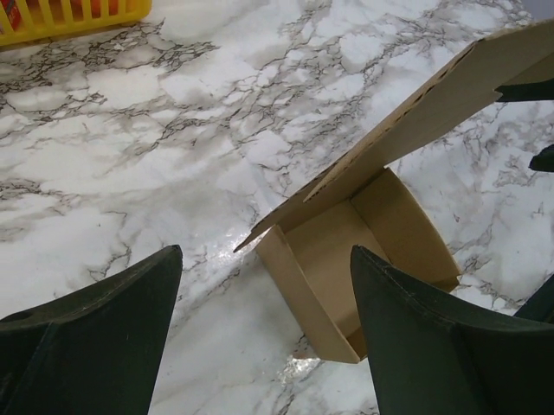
> Tell me the distance from the camera to the yellow basket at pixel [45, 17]. (in inches)
10.1 inches
> With a tolerance of 2 inches, is the gripper pointed at the box at pixel [357, 203]?
no
> what sideways move puts the gripper in line with the yellow basket? (in inches)
left by 6.8 inches
